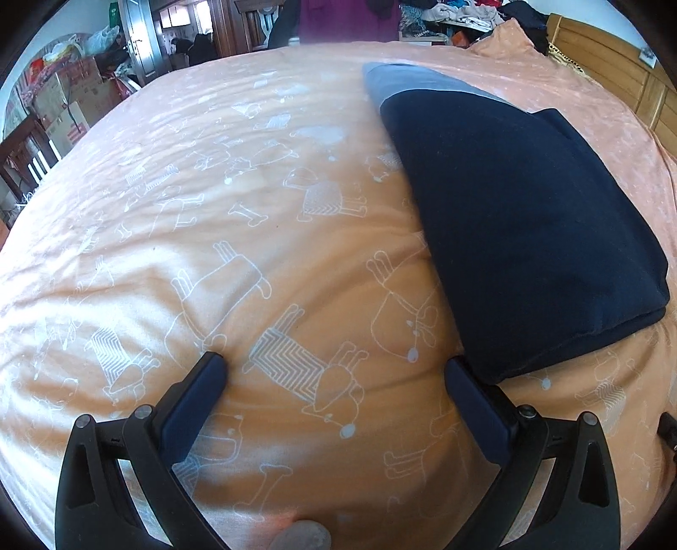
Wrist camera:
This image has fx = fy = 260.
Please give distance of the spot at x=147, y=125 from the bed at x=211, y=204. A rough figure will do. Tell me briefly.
About 327mm apart.
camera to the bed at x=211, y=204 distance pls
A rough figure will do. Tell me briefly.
It's roughly 145mm from the lens.
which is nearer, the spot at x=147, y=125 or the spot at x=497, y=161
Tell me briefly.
The spot at x=497, y=161 is nearer.
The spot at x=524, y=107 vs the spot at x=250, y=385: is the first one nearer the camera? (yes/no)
No
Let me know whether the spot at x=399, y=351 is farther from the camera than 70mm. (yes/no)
Yes
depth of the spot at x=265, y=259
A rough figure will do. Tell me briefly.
I'd say 121mm.
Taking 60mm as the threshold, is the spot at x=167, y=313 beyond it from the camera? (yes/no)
Yes
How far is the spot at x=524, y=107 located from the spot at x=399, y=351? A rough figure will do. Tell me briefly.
Straight line: 473mm.
